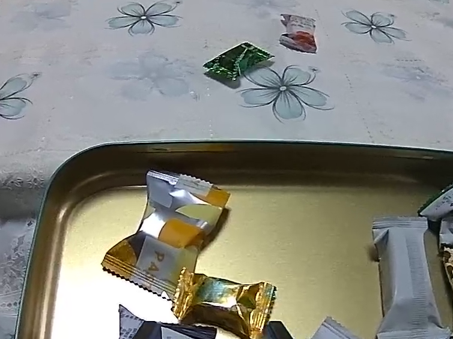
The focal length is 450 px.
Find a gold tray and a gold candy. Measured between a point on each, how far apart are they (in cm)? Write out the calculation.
Gold tray: pixel (304, 206), depth ≈ 28.9 cm
Gold candy: pixel (240, 308), depth ≈ 22.9 cm
Gap across the image ≈ 7.2 cm
Depth gap = 28.9 − 22.9 = 6.0 cm
Distance = √(gap across the image² + depth gap²) = √(7.2² + 6.0²) = 9.4 cm
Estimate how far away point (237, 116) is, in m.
0.346
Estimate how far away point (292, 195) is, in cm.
29.3
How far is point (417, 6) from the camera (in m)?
0.499
